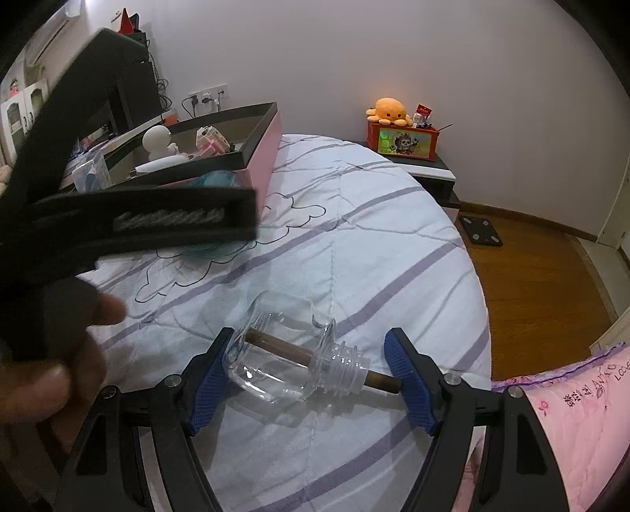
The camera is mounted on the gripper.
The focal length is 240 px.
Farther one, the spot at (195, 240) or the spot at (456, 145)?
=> spot at (456, 145)
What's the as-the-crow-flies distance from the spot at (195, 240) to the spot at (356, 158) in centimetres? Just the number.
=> 22.8
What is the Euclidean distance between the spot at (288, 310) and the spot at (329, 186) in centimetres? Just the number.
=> 13.3
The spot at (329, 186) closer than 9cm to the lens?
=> No
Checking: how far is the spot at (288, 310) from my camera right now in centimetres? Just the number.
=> 12.0
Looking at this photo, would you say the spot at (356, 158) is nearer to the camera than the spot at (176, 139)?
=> Yes
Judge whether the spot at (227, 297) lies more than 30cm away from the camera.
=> No
